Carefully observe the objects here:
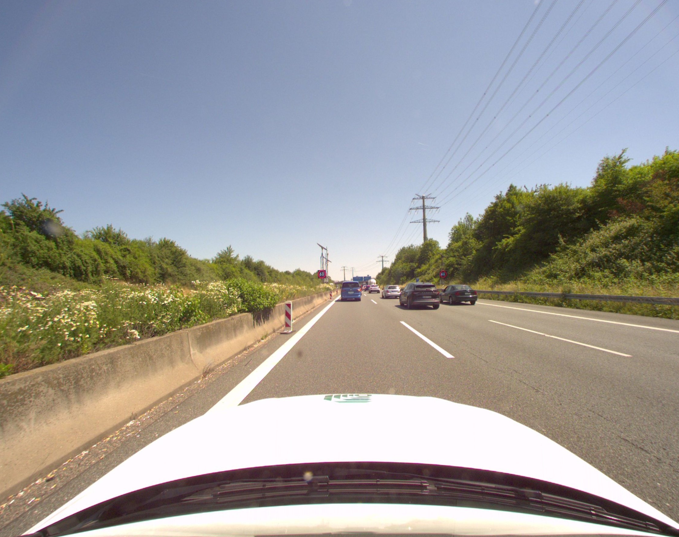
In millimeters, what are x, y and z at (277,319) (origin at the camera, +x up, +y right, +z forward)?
(-1741, -2123, 10141)

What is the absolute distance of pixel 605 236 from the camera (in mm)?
21714

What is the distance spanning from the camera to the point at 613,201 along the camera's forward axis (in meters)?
26.3

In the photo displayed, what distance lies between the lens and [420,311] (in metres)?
15.7

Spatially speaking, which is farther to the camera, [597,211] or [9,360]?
[597,211]

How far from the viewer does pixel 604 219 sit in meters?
27.1

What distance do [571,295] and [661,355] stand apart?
13.8 meters

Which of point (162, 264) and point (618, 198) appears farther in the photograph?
point (162, 264)

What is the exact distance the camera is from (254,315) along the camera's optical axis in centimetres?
837

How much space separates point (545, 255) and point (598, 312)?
2108cm

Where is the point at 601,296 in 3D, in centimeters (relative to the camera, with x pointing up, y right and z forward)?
(-149, 1366, 1509)

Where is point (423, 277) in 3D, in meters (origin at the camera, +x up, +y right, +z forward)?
(-2.09, 18.52, 64.86)

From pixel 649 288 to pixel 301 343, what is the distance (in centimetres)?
1749

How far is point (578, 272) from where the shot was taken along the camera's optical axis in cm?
2106

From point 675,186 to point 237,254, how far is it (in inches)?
2917

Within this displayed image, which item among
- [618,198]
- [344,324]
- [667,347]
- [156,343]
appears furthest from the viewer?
[618,198]

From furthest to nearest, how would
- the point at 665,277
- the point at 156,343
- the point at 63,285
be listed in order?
the point at 63,285 → the point at 665,277 → the point at 156,343

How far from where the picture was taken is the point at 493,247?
124ft

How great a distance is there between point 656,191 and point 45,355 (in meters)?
27.8

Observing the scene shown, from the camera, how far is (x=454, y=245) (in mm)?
56584

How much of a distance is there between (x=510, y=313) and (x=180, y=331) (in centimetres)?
1401

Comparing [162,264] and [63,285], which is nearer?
[63,285]

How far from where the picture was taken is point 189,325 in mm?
5215
